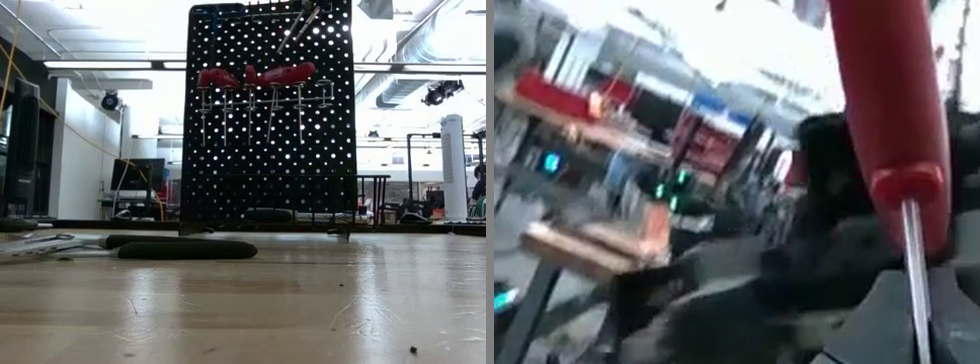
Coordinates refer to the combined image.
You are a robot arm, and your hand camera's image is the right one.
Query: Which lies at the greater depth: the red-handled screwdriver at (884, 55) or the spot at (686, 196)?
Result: the spot at (686, 196)
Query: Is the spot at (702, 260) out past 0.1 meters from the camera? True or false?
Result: true
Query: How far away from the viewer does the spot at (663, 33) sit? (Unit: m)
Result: 5.05 meters
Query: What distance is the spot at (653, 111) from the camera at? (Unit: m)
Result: 4.97 meters
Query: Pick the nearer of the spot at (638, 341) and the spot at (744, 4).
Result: the spot at (638, 341)
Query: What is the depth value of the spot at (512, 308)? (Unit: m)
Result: 2.21 meters
